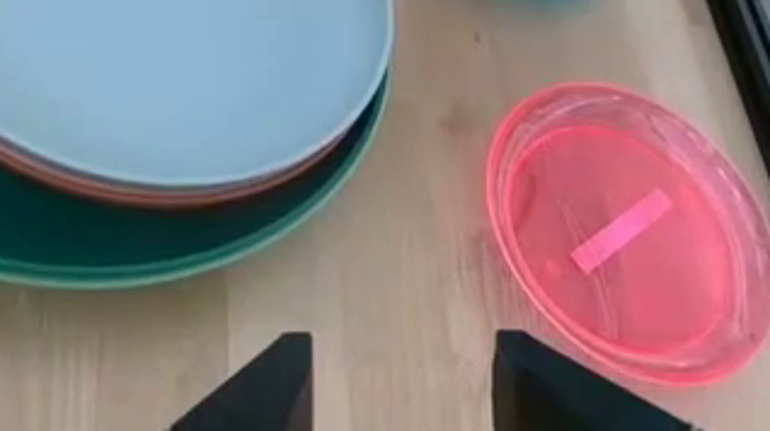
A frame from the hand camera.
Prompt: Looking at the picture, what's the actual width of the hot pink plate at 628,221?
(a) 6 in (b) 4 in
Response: (a)

